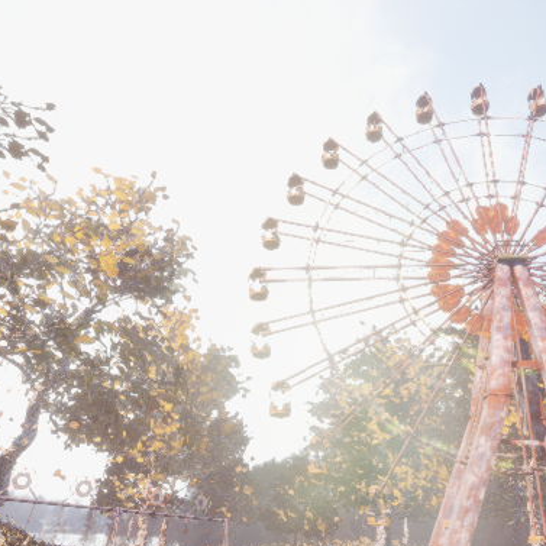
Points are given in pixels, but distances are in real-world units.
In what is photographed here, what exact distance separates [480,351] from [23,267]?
3456 cm

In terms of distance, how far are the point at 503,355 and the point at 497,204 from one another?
15432 millimetres

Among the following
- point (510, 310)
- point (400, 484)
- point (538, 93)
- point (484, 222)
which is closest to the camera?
point (510, 310)

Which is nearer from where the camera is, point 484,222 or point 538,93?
point 484,222

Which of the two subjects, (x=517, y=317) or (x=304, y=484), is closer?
(x=517, y=317)

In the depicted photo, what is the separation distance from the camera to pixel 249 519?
2182 inches

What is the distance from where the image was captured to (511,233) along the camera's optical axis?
38939 mm

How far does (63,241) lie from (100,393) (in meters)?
16.2

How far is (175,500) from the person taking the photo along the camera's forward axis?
5745cm

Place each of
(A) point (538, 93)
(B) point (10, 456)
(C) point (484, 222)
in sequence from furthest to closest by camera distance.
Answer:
(A) point (538, 93) > (C) point (484, 222) > (B) point (10, 456)

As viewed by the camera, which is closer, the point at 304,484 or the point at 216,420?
the point at 304,484

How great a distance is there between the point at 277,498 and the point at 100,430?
21.7 meters

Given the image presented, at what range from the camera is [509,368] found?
30.7 metres

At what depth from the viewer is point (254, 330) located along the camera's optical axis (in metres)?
39.9

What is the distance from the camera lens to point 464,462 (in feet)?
103

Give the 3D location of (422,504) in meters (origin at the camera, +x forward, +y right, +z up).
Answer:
(36.43, 12.85, -20.01)

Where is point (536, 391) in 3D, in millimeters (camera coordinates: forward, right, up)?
(34543, 21093, -9580)

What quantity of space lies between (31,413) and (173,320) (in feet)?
103

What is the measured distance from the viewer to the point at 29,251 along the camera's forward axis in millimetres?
32078

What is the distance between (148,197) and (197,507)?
104 ft

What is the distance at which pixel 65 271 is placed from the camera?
90.5ft

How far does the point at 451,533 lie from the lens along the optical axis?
25.0 metres

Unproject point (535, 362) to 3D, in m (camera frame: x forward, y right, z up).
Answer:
(31.83, 19.13, -6.65)
